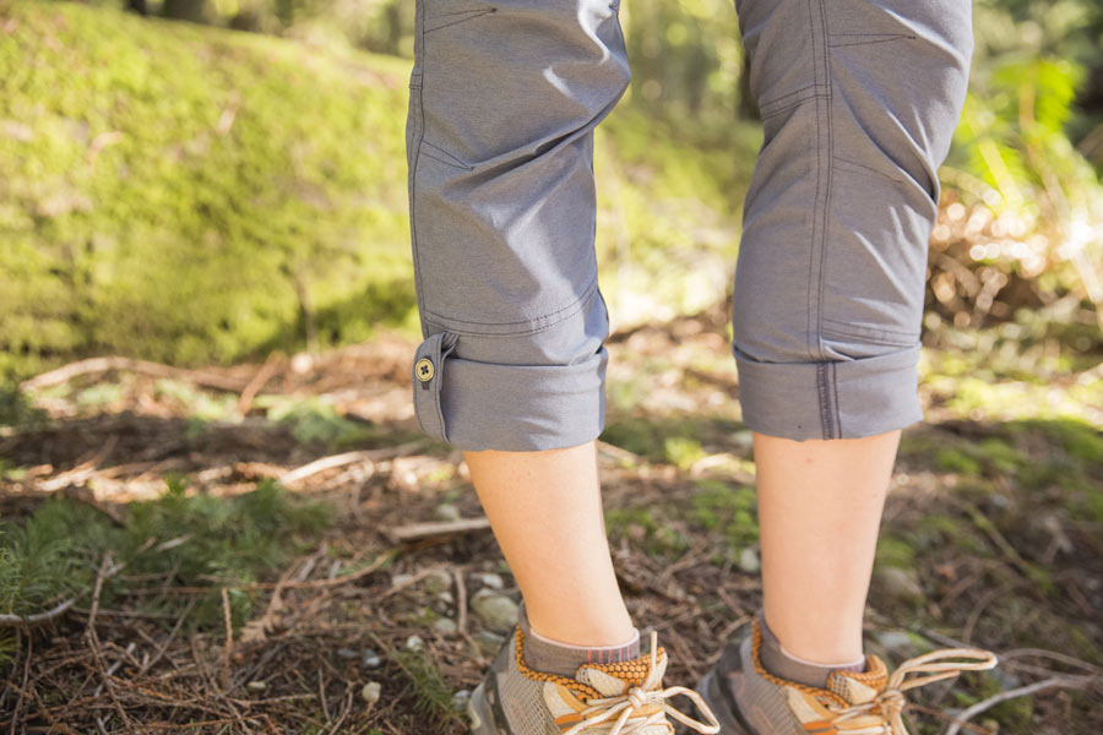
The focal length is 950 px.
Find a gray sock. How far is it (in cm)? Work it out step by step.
Pixel: (570, 653)
Endpoints: (525, 648), (639, 657)
Size in pixels = sqrt((639 - 525)^2 + (657 - 648)^2) = 114 px
Physical size: about 9.3 cm
Depth = focal length * physical size / size in pixels = 950 * 9.3 / 114 = 77.5 cm
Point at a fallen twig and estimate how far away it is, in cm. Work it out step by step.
Pixel: (132, 368)
Endpoints: (25, 380), (245, 382)
Size in pixels = sqrt((245 - 25)^2 + (382 - 380)^2) = 220 px
Physical size: about 40.5 cm
Depth = focal length * physical size / size in pixels = 950 * 40.5 / 220 = 174.9 cm
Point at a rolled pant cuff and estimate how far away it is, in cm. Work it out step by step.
Pixel: (509, 399)
Endpoints: (413, 390), (604, 409)
Size in pixels = sqrt((604 - 413)^2 + (409 - 390)^2) = 192 px
Physical size: about 14.0 cm
Depth = focal length * physical size / size in pixels = 950 * 14.0 / 192 = 69.3 cm
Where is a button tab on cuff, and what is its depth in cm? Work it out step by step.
Pixel: (432, 382)
Endpoints: (428, 435), (436, 333)
Size in pixels = sqrt((436 - 428)^2 + (435 - 333)^2) = 102 px
Physical size: about 7.5 cm
Depth = focal length * physical size / size in pixels = 950 * 7.5 / 102 = 69.9 cm
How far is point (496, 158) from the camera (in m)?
0.671
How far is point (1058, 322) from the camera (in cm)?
248.8
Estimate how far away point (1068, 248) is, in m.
2.485
